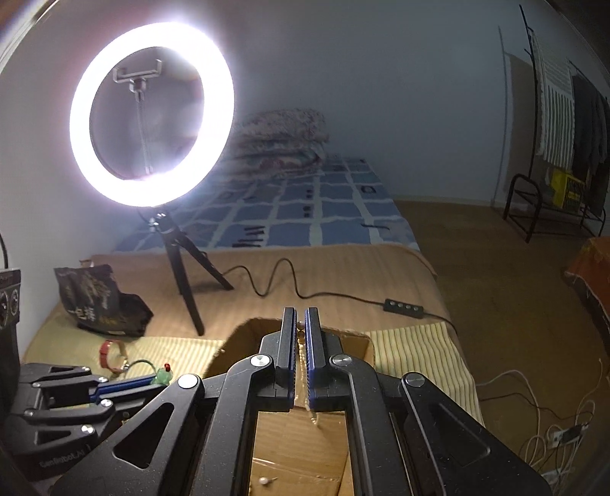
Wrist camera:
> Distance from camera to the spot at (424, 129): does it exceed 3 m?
nope
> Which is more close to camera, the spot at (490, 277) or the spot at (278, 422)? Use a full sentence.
Between the spot at (490, 277) and the spot at (278, 422), the lens is nearest to the spot at (278, 422).
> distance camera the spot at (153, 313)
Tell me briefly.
The spot at (153, 313) sits 0.390 m from the camera.
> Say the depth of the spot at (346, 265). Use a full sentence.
From where the picture was taken, the spot at (346, 265) is about 0.466 m away.
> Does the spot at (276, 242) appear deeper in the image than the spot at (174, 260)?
yep
